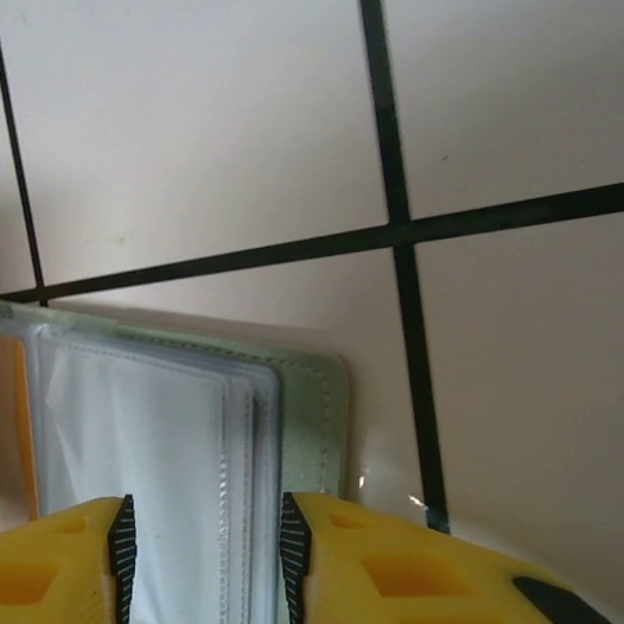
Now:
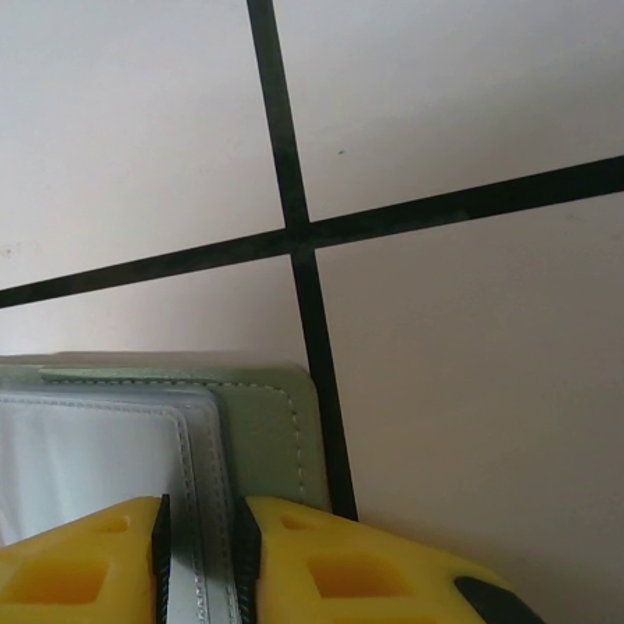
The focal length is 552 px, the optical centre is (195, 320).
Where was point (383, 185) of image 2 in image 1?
[484, 188]
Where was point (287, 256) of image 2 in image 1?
[390, 249]
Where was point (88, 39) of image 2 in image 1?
[207, 50]
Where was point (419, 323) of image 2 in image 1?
[512, 312]
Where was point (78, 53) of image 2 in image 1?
[197, 63]
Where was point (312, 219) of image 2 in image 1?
[414, 217]
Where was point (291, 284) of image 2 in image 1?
[392, 274]
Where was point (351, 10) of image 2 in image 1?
[461, 30]
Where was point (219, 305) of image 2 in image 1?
[321, 292]
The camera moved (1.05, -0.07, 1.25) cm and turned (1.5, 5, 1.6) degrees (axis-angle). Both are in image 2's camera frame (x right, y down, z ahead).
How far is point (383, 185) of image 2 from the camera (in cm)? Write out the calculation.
Match in image 1: (484, 188)
Lens distortion: small
Without the rotation = (484, 188) rotated by (-1.5, -5, -1.6) degrees = (420, 201)
Shift in x = 420 - 383 = 37 px
Pixels from centre = 420 - 195 = 225 px
Depth = (focal length · move right - pixels from centre · move ahead) / shift = (552 · 1.05 - 225 · 1.25) / 37 = (579.6 - 281.25) / 37 = 298.35 / 37 = 8.1 cm
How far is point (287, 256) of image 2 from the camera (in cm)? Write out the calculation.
Match in image 1: (390, 249)
Lens distortion: small
Without the rotation = (390, 249) rotated by (-1.5, -5, -1.6) degrees = (335, 261)
Shift in x = 335 - 287 = 48 px
Pixels from centre = 335 - 195 = 140 px
Depth = (focal length · move right - pixels from centre · move ahead) / shift = (552 · 1.05 - 140 · 1.25) / 48 = (579.6 - 175) / 48 = 404.6 / 48 = 8.4 cm
